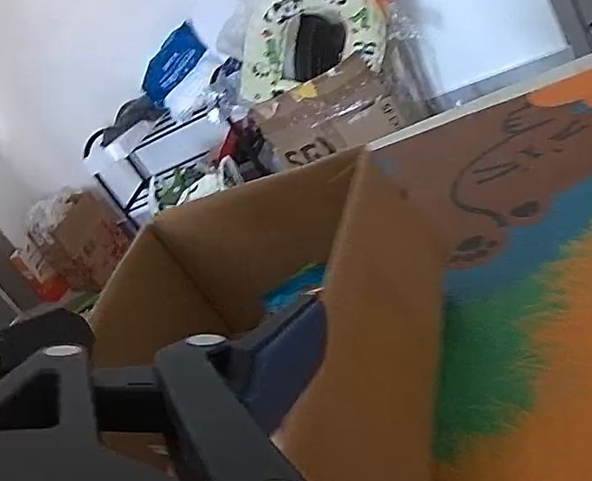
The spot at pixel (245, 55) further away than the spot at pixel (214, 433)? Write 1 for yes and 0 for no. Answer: 1
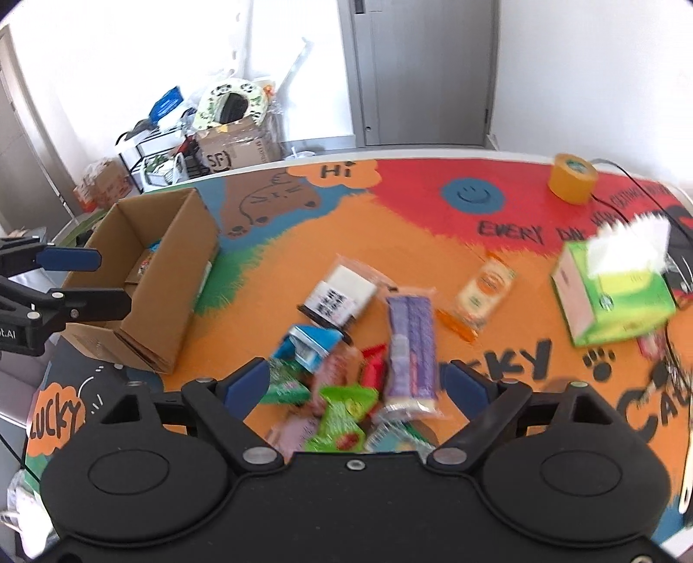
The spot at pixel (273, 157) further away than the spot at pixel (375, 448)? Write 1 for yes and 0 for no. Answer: 1
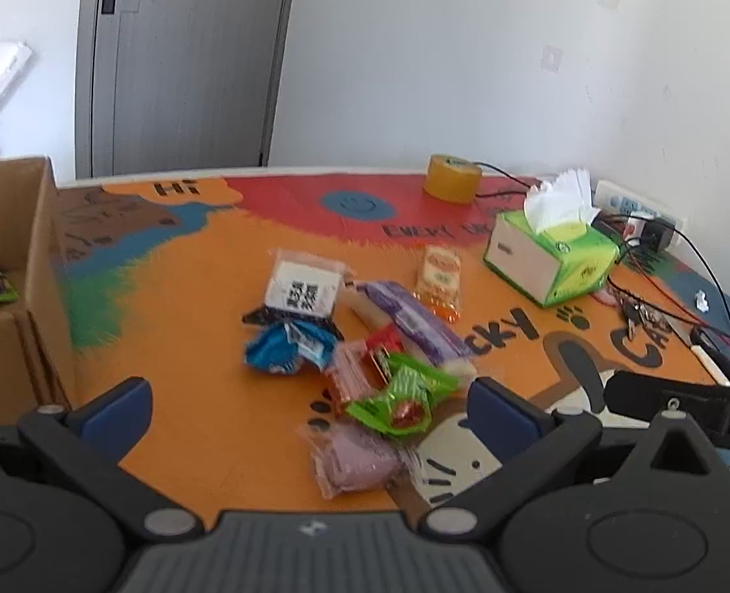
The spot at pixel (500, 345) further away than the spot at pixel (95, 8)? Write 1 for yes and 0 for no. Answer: 0
